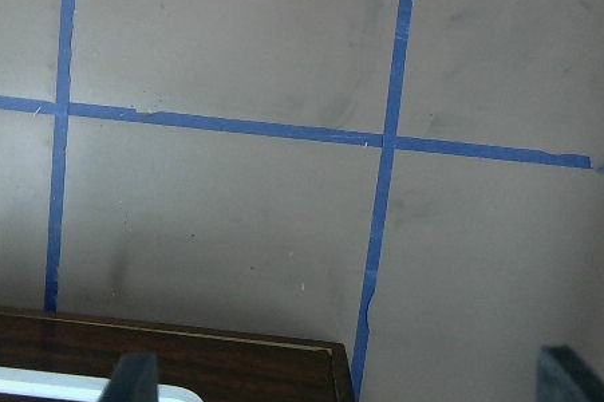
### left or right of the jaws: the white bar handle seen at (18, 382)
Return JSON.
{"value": "left"}

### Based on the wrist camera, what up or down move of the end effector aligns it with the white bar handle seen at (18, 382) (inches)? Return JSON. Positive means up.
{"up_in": -3.3}

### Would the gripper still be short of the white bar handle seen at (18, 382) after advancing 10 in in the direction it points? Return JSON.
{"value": false}

